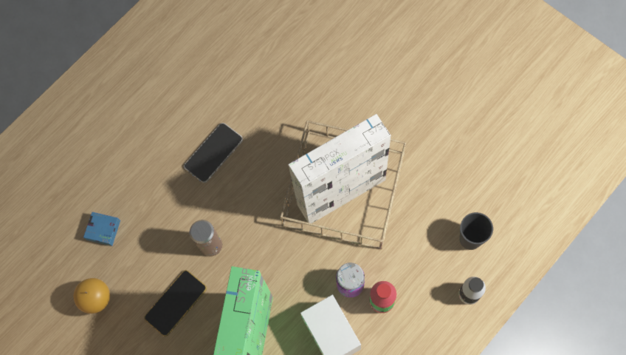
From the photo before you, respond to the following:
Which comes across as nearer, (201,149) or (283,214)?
(283,214)

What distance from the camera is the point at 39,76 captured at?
3.109 metres

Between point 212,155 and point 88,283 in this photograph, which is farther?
point 212,155

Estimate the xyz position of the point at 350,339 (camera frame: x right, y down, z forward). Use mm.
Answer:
(78, 339, 1774)

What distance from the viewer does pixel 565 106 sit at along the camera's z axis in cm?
201.1

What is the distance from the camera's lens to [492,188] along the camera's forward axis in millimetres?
1958

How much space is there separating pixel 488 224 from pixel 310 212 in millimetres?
389

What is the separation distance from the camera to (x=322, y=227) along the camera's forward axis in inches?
73.60

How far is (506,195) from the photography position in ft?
6.401

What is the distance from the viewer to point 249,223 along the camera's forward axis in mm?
1958

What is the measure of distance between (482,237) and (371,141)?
0.396m

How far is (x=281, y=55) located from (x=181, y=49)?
251 millimetres

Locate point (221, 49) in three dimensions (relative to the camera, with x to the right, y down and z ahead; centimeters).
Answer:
(-22.8, -31.5, 209.8)

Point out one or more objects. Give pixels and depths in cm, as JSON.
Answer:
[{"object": "can", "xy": [206, 237], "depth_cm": 181.4}, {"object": "box", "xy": [341, 168], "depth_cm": 170.9}]

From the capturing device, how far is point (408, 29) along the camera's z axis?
82.37 inches

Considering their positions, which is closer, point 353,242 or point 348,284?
point 348,284

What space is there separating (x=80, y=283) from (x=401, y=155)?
0.771 m

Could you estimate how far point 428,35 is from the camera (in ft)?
6.840
